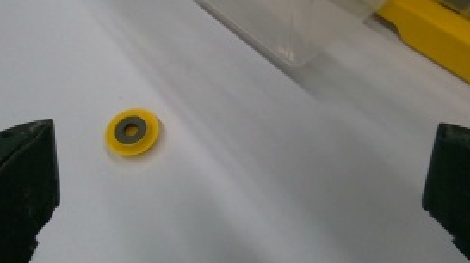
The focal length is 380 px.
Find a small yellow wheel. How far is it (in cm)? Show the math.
Pixel: (133, 128)
Edge pixels: (107, 132), (159, 132)
Size in pixels = 159 - 107 = 52 px
Physical size ~ 2.9 cm
Depth = focal length * physical size / size in pixels = 380 * 2.9 / 52 = 21.2 cm
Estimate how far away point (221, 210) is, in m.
0.18
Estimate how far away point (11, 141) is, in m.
0.08
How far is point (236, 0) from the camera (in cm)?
19.8
